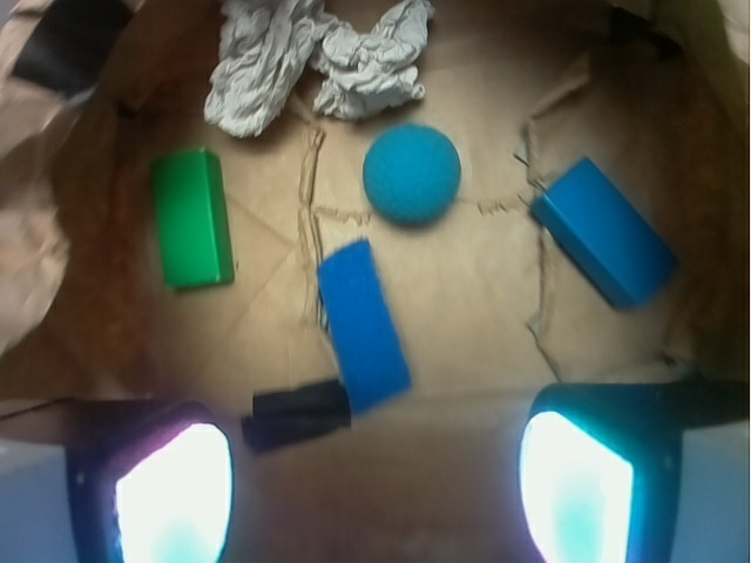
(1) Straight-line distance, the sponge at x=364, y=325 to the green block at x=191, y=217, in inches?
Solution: It's about 3.8 inches.
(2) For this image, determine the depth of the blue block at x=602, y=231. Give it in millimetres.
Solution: About 157 millimetres from the camera.
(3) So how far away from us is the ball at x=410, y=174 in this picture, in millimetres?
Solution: The ball at x=410, y=174 sits about 153 millimetres away.
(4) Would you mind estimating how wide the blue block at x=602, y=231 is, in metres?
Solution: About 0.032 metres across.
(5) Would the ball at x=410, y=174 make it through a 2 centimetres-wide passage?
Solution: no
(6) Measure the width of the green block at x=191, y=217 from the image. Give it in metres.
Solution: It measures about 0.034 metres.
